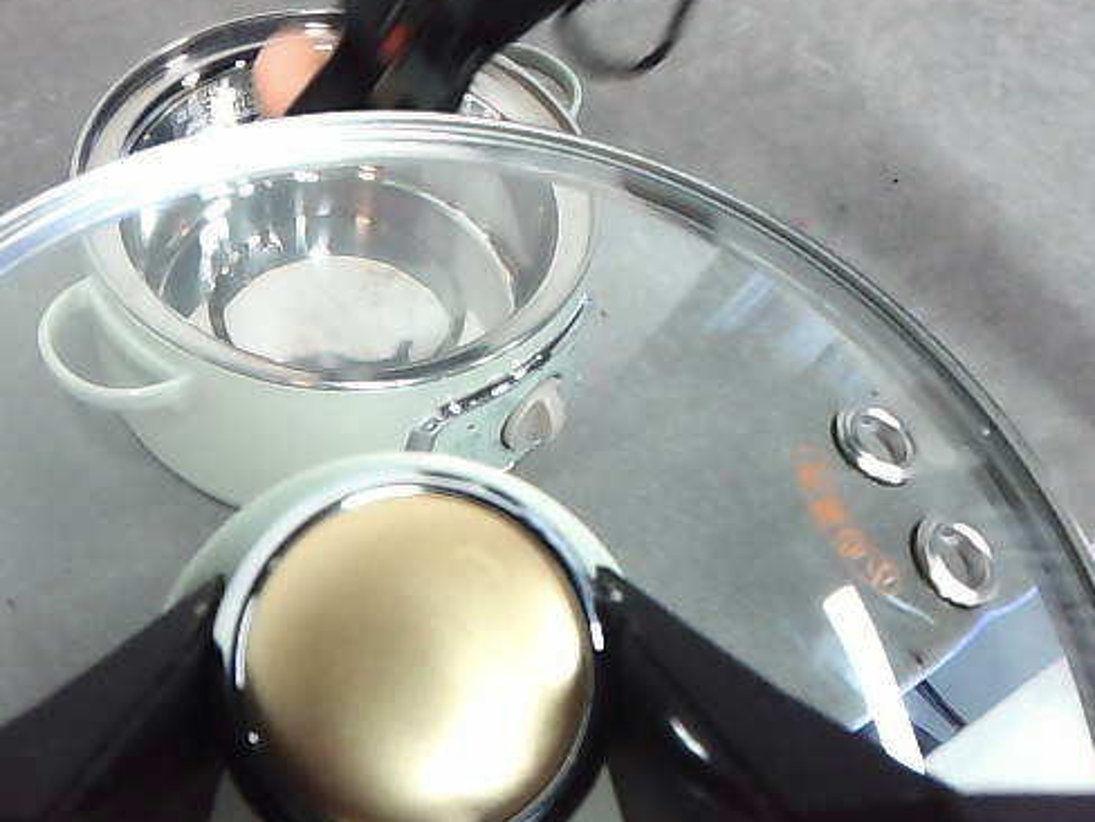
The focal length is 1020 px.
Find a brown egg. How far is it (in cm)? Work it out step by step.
Pixel: (292, 55)
Opposite edges: (256, 101), (312, 31)
Span in pixels = √((312 − 256)² + (101 − 31)²) = 90 px
Physical span ≈ 4.3 cm
Distance = focal length × physical span ÷ span in pixels = 1020 × 4.3 ÷ 90 = 48.7 cm
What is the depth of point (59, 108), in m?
0.664
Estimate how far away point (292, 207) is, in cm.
47.6
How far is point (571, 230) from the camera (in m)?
0.471
